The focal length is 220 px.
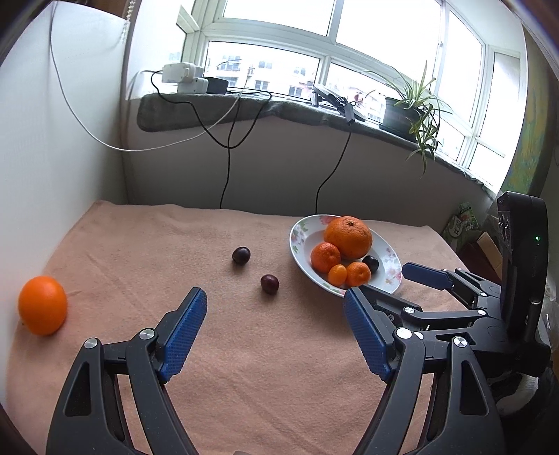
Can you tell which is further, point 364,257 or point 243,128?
point 243,128

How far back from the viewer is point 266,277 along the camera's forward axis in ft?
0.812

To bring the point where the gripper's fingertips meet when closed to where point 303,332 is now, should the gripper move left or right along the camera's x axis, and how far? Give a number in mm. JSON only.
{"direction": "right", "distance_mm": 31}

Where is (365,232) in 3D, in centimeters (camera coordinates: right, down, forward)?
(12.9, -0.1, 29.0)

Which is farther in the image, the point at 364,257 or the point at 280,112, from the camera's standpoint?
the point at 280,112

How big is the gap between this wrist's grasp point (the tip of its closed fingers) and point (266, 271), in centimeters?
15.0

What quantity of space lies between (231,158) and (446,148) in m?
1.939

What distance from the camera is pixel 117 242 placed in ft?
0.842

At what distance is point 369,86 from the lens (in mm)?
1033

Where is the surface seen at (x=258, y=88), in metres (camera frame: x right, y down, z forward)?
(-0.100, -0.835, 1.039)

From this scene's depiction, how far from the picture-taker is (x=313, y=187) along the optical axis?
0.522 metres

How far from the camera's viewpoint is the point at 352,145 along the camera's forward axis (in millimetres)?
474

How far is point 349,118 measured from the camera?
1.403ft

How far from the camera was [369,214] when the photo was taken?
61.0cm

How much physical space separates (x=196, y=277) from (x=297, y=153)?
354mm

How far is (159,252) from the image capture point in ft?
0.865

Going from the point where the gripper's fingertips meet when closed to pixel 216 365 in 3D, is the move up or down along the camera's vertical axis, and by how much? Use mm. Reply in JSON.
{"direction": "down", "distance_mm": 88}

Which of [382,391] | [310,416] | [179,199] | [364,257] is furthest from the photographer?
[179,199]

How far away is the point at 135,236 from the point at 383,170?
23.63 inches

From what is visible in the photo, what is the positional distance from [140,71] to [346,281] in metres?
0.625

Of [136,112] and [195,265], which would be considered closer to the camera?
[195,265]

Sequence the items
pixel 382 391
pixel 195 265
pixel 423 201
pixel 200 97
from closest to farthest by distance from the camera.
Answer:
pixel 382 391
pixel 195 265
pixel 200 97
pixel 423 201

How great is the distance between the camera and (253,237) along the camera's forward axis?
1.083 feet

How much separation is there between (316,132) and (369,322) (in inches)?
17.88

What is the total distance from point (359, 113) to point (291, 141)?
0.440 m

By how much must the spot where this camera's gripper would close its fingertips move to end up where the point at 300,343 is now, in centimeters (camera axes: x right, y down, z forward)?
(2.7, 8.1, 7.3)

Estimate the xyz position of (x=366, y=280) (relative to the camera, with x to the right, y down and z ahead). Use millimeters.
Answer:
(119, 62, 257)
